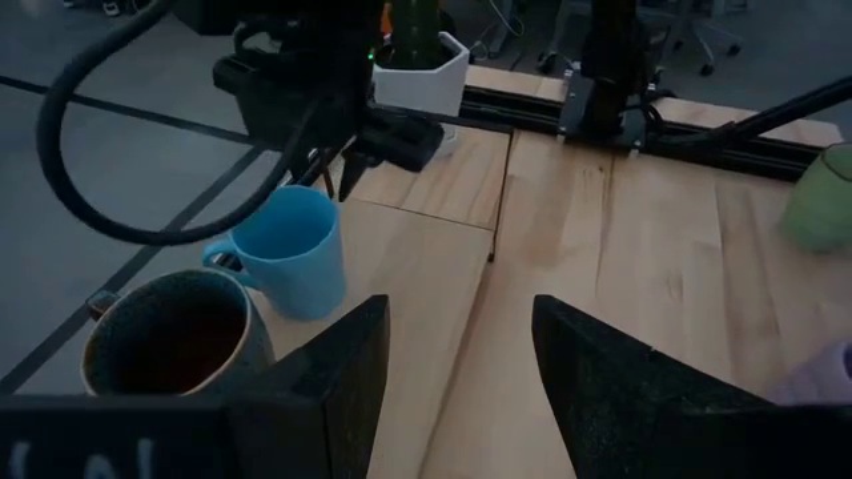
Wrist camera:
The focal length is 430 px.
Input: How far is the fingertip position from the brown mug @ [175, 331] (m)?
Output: 0.28 meters.
